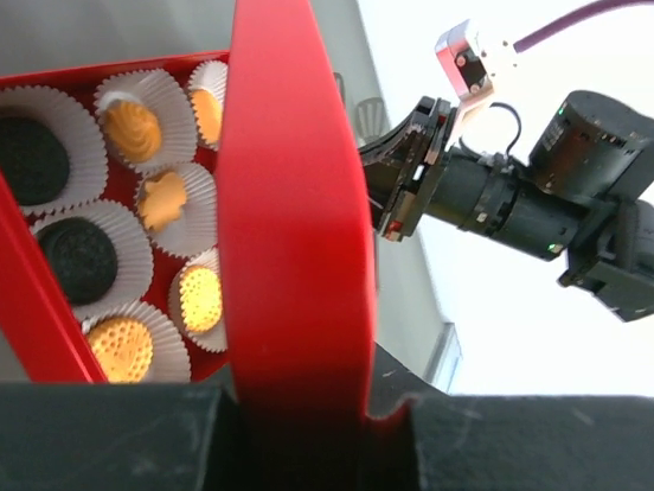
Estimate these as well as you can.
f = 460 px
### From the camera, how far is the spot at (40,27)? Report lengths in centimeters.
26.6 cm.

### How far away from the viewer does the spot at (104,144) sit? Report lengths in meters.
0.279 m.

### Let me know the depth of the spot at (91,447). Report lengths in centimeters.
3.1 cm.

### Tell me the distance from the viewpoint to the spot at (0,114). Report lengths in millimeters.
226 mm.

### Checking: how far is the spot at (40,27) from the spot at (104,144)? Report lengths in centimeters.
7.5 cm.

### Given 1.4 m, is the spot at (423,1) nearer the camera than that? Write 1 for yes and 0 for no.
1

